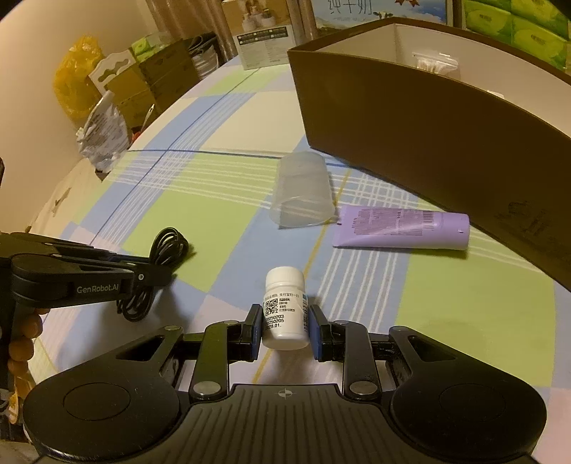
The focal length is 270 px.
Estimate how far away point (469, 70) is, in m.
0.247
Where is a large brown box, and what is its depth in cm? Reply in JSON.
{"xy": [478, 154], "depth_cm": 14.4}
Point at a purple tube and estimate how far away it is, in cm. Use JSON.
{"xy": [365, 226], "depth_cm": 20.6}
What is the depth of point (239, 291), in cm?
21.1
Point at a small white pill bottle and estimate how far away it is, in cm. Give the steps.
Position in the image: (284, 298)
Opposite edges: (285, 266), (285, 350)
Size in the image = 350 − 266 = 84 px
Physical size ≈ 4.6 cm
Depth = focal length × physical size / size in the image = 270 × 4.6 / 84 = 14.8 cm
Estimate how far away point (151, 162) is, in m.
0.370
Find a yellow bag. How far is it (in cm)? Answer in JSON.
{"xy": [78, 94], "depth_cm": 93.7}
